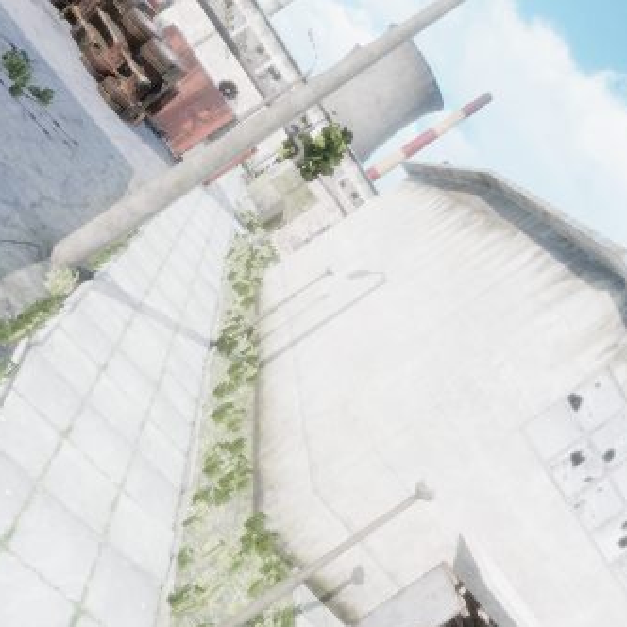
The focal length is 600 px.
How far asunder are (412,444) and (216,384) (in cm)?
520

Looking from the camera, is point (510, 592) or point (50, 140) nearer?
point (510, 592)

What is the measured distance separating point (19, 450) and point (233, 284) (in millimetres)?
14969

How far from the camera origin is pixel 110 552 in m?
7.52

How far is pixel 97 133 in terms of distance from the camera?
18572 mm

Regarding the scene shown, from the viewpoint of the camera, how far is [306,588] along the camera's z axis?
37.8ft

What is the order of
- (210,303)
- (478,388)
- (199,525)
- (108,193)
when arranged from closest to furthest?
(199,525) → (478,388) → (108,193) → (210,303)

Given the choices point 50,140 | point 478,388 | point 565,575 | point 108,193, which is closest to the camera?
point 478,388

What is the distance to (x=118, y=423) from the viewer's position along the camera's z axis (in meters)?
9.44

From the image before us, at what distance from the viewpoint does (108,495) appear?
8165 mm

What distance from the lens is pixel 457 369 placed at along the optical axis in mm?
11072

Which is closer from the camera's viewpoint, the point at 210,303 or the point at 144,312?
the point at 144,312

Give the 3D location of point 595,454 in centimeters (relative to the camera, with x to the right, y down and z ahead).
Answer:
(562, 281, 1131)

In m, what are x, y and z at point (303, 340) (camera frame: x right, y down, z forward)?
(-0.18, 0.75, 17.13)

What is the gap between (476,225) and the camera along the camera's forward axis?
16251 millimetres

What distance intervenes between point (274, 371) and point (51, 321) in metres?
7.85

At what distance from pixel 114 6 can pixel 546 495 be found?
22.9m

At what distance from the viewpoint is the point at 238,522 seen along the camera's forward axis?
1081 cm

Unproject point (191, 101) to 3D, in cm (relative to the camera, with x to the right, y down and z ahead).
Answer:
(-524, -956, 2823)

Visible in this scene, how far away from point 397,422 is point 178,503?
3871mm

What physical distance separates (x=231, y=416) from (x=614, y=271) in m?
8.20

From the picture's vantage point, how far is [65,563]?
6812 millimetres
